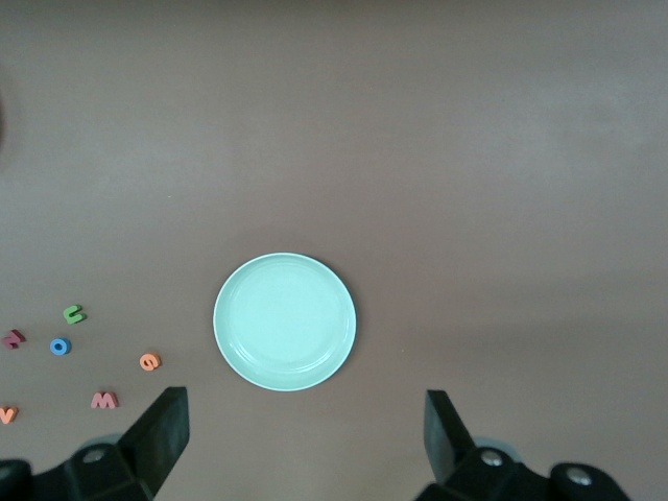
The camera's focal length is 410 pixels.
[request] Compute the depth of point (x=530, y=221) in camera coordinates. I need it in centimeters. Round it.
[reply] 56 centimeters
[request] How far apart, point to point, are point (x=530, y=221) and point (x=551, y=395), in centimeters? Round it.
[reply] 26 centimeters
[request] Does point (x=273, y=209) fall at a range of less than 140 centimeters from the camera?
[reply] yes
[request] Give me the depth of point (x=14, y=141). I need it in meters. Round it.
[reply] 0.56 meters
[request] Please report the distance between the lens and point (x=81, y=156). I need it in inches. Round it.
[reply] 22 inches
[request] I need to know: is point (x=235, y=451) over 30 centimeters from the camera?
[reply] yes
